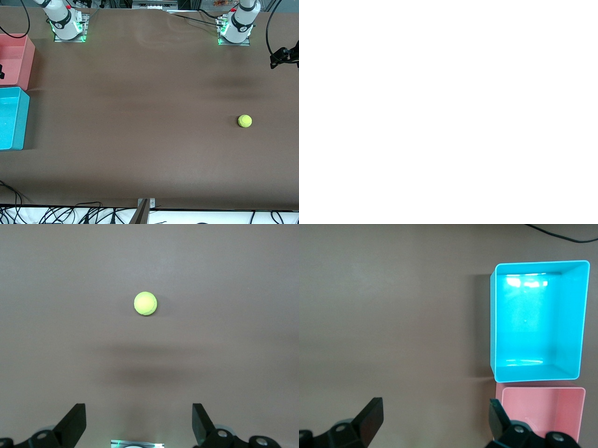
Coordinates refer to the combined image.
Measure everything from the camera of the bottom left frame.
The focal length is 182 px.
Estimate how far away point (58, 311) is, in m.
0.57
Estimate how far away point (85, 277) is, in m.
0.55
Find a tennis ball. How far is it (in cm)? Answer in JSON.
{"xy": [145, 303], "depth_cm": 50.2}
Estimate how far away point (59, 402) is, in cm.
62.9
